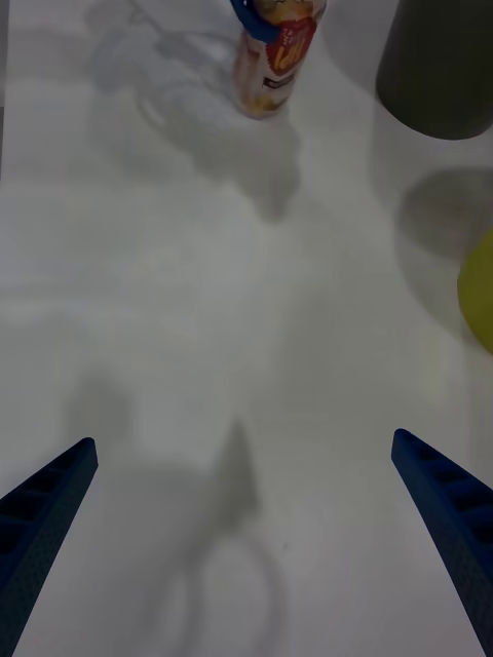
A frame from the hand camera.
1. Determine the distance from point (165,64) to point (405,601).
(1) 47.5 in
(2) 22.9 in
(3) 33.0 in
(2)
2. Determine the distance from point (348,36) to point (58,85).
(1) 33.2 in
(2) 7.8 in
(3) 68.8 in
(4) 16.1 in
(4)
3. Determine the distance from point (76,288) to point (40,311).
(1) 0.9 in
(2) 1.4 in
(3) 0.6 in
(2)
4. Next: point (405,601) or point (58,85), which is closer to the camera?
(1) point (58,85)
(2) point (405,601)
(2)
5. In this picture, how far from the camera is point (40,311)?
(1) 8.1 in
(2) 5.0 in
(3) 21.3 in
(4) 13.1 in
(4)
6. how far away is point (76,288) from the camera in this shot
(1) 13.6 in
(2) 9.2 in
(1)
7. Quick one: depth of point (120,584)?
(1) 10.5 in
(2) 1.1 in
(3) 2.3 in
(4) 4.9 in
(1)
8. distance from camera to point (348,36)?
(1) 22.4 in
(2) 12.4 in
(1)
